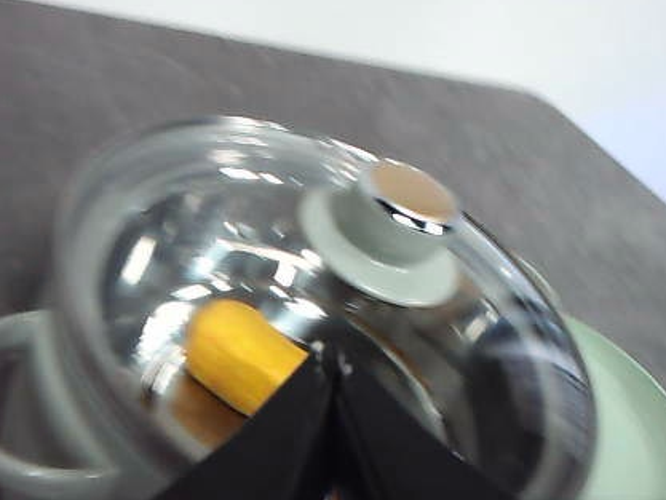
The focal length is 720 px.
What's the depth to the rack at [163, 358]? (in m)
I can't spot any rack.
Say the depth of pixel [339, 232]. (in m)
0.284 meters
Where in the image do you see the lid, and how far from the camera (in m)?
[289, 272], 0.388 meters
